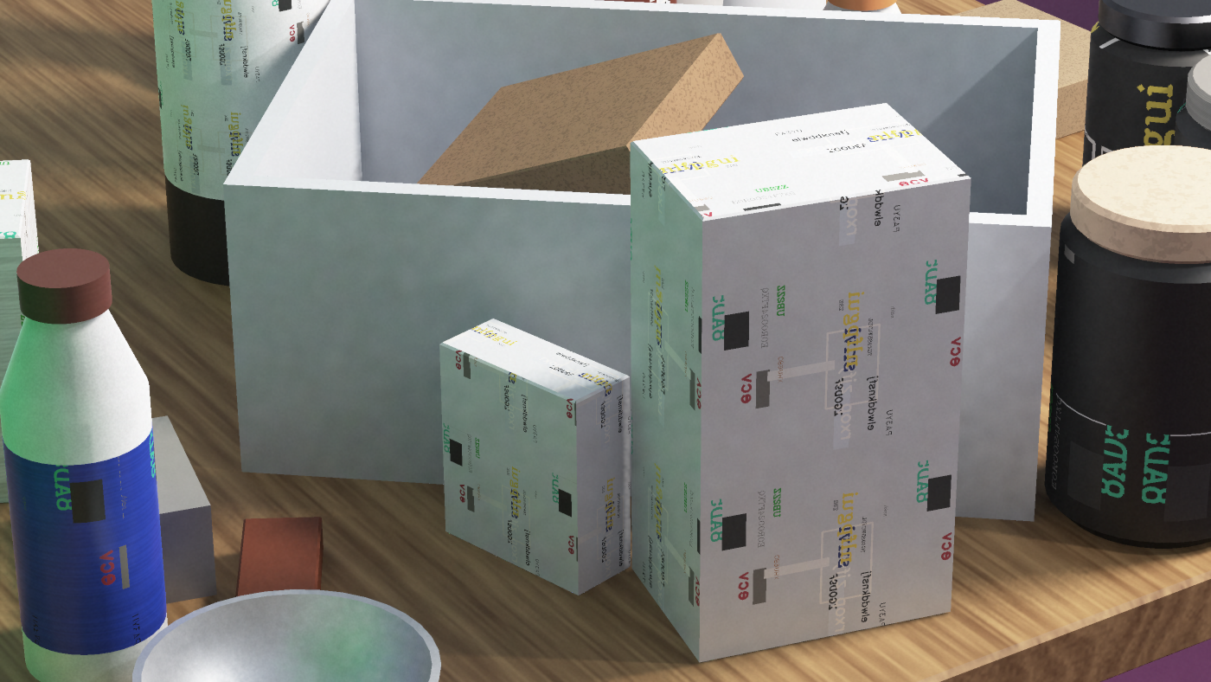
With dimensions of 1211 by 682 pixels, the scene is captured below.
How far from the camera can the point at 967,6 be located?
1.695m

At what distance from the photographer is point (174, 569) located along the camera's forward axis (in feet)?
3.856

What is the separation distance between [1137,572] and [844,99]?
0.269m

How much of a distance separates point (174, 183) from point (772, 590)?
0.389 meters

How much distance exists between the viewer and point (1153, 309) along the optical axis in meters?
1.161

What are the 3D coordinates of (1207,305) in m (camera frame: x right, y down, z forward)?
(0.210, -0.013, 1.159)

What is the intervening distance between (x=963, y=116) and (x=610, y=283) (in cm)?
22.6

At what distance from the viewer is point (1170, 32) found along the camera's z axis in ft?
4.481

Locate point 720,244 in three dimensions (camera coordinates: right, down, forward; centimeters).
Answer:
(3.7, -3.1, 107.3)

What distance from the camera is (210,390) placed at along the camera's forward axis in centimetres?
132.5

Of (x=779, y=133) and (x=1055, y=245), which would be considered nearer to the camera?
(x=779, y=133)

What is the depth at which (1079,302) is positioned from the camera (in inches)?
46.47

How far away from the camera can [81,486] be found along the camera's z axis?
1093 mm

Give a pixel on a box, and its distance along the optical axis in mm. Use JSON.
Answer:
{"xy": [536, 455], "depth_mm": 1171}

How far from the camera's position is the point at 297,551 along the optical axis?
1184mm

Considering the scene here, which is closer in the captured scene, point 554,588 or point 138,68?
point 554,588

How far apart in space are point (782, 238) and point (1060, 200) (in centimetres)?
42.9
